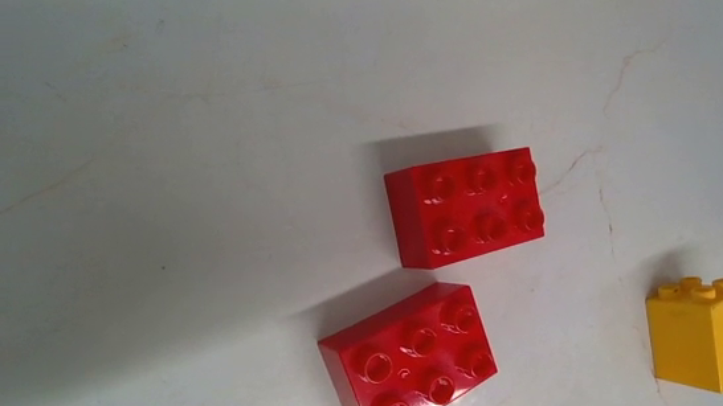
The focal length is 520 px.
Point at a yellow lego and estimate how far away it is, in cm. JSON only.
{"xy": [702, 331], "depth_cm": 21.7}
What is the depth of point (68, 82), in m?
0.13
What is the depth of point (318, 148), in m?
0.16
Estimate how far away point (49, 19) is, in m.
0.13
